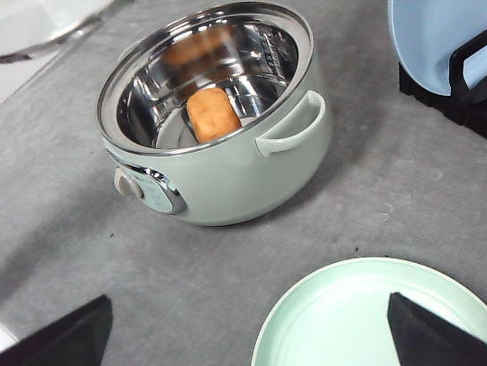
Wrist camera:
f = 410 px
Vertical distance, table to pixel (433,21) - 8.6 centimetres
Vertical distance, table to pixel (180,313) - 0.0 centimetres
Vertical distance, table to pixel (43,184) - 0.0 centimetres
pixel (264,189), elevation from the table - 6.2 centimetres
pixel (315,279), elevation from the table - 2.3 centimetres
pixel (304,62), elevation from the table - 13.5 centimetres
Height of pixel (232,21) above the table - 12.4 centimetres
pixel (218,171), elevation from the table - 10.5 centimetres
